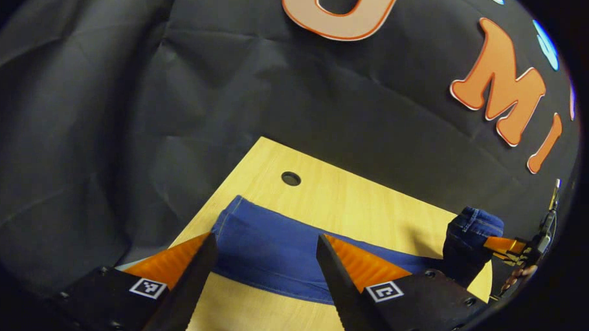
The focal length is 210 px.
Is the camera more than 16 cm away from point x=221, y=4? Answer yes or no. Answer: yes
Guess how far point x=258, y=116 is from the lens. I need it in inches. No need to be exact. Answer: 24 in
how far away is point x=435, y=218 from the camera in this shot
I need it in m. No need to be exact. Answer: 0.62 m
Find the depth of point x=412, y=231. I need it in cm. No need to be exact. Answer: 54 cm
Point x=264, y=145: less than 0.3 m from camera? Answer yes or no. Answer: no
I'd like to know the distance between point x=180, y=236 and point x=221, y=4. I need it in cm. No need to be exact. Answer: 62 cm
